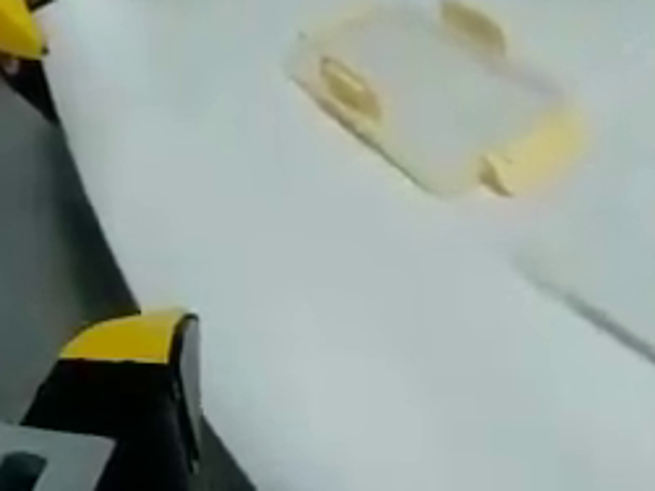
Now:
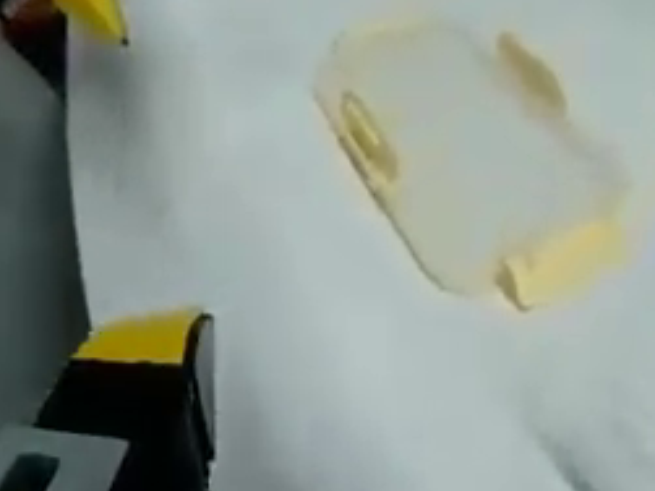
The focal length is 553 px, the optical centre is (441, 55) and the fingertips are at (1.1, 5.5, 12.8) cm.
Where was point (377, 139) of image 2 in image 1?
[360, 87]
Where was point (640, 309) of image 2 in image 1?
[608, 182]
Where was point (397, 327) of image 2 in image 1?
[404, 228]
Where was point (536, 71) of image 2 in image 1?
[477, 22]
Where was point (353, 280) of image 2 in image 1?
[357, 201]
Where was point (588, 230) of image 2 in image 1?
[548, 132]
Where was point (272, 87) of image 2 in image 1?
[250, 75]
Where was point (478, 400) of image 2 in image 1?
[488, 270]
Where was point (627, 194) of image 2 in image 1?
[575, 103]
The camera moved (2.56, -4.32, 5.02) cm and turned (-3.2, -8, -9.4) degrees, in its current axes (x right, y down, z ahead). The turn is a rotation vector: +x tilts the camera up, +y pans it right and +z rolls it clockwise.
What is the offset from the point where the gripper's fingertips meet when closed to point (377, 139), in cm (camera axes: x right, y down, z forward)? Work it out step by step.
Match in image 1: (360, 87)
Lens distortion: small
With the camera's turn undone = (360, 87) rotated by (3.2, 8, 9.4) degrees = (436, 49)
Shift in y = 49 - 139 = -90 px
Pixels from centre = 49 - 55 = -6 px
Depth = (focal length * move down - pixels from centre * move ahead) / shift = (553 * (-4.32) - (-6) * 5.02) / (-90) = (-2388.96 - (-30.12)) / (-90) = -2358.84 / (-90) = 26.2 cm
Right of the camera = (x - centre x) * depth / focal length = (377 - 441) * 26.2 / 553 = -3.0 cm
Down from the camera = (y - centre y) * depth / focal length = (139 - 55) * 26.2 / 553 = 4.0 cm
Offset = (right, down, depth) - fingertips = (-3.0, 4.0, 26.2) - (1.1, 5.5, 12.8) = (-4.1, -1.5, 13.4) cm
Between the fingers? no
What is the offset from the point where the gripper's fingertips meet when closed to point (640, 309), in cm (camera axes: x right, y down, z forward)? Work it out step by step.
Match in image 1: (608, 182)
Lens distortion: too large to triangulate
Depth by eye: about 20.9 cm
Right of the camera: about 8.6 cm
Down from the camera: about 10.9 cm
Offset = (right, down, depth) - fingertips = (8.6, 10.9, 20.9) - (1.1, 5.5, 12.8) = (7.5, 5.4, 8.1) cm
Between the fingers? no
